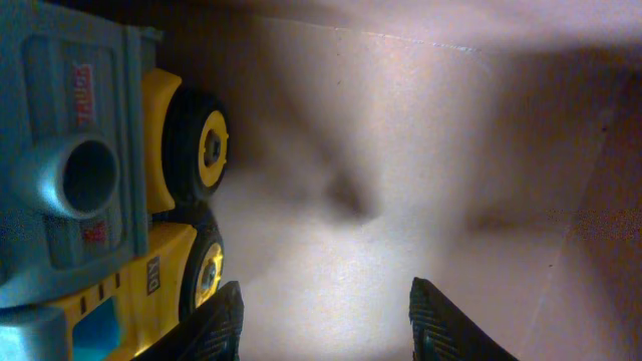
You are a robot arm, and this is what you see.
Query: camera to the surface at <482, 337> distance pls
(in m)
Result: 0.063 metres
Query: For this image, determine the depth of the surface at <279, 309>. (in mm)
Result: 133 millimetres
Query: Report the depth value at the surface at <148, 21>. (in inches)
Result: 4.2 inches
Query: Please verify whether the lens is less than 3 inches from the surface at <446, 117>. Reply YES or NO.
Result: NO
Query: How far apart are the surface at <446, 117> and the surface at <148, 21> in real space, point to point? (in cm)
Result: 10.4 centimetres
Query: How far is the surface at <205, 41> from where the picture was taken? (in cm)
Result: 10.7 centimetres
